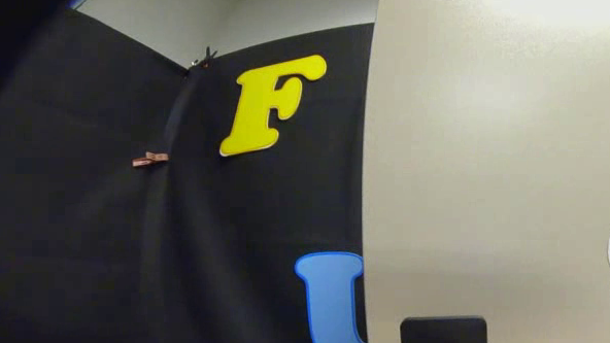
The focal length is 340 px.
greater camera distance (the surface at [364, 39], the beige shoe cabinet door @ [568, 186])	the surface at [364, 39]
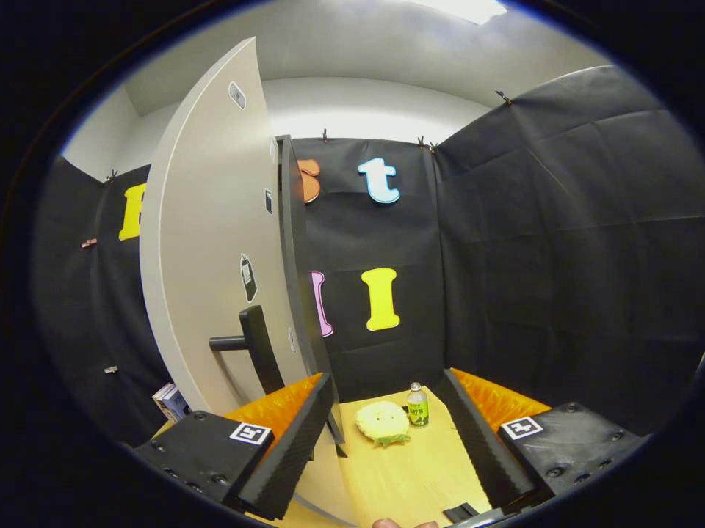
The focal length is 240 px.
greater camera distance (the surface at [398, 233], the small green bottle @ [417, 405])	the surface at [398, 233]
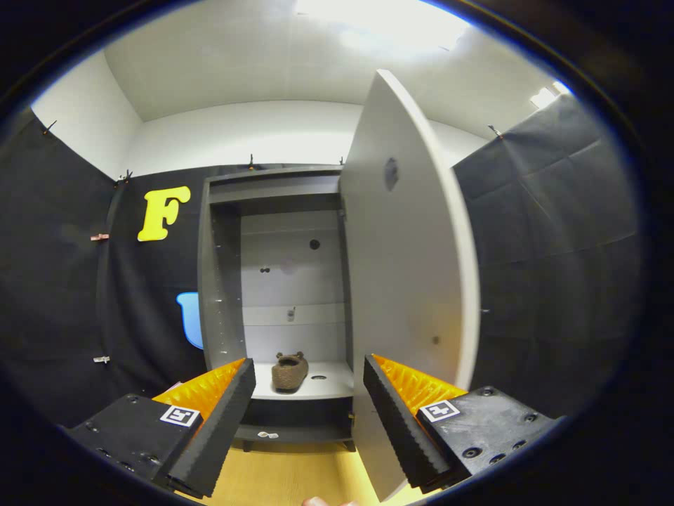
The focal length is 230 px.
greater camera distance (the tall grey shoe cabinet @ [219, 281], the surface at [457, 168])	the surface at [457, 168]
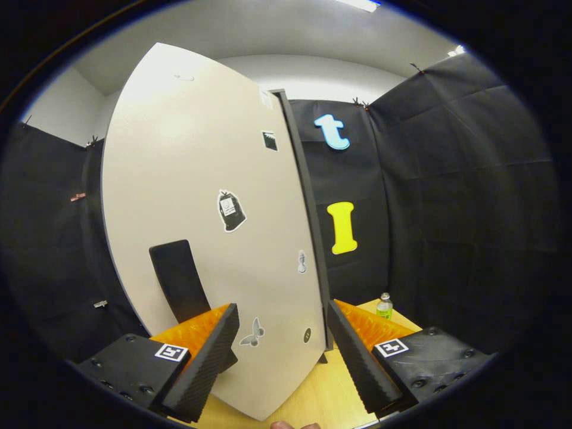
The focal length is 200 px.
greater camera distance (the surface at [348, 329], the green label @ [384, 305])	the green label @ [384, 305]
